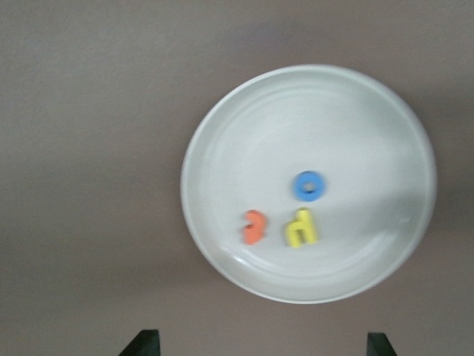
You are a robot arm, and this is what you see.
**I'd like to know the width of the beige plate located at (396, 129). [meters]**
0.201 m

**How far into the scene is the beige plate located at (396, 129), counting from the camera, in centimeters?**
26.9 cm

